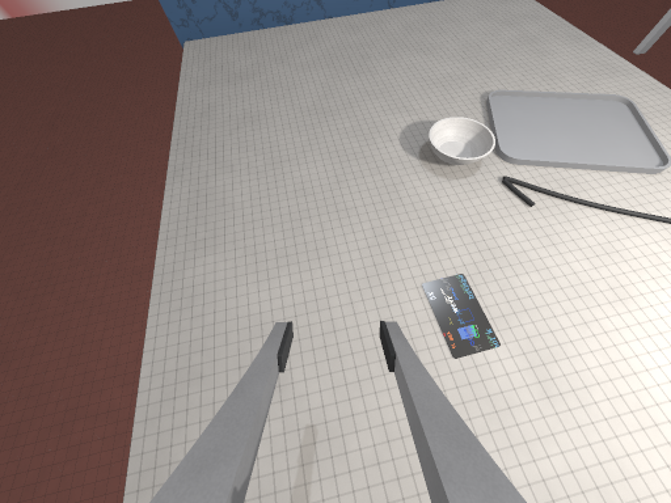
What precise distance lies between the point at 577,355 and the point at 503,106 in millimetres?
412

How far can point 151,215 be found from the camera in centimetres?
149.9

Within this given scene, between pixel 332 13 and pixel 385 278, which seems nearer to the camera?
pixel 385 278

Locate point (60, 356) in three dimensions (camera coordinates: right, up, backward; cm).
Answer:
(-127.5, -49.0, -113.7)

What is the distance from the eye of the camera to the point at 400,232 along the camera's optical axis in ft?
1.081

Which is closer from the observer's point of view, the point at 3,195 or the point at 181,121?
the point at 181,121

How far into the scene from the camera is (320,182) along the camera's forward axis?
0.377 metres

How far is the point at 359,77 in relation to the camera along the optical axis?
50.4 centimetres

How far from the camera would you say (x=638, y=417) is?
0.227 m

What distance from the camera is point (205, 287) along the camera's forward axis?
12.03 inches

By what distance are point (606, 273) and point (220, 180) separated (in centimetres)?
53.2

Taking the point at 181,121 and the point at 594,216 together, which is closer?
the point at 594,216

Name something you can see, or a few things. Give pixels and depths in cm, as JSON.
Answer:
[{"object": "tray", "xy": [574, 131], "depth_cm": 39.9}, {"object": "bowl", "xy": [460, 140], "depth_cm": 39.8}, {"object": "card", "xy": [460, 316], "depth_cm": 27.5}]

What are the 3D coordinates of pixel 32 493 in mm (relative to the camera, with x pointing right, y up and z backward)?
(-1134, -903, -915)

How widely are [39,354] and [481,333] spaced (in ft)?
5.970

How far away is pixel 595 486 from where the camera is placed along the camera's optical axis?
0.677 ft

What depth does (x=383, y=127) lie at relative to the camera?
42.9 cm

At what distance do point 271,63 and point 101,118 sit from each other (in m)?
2.361
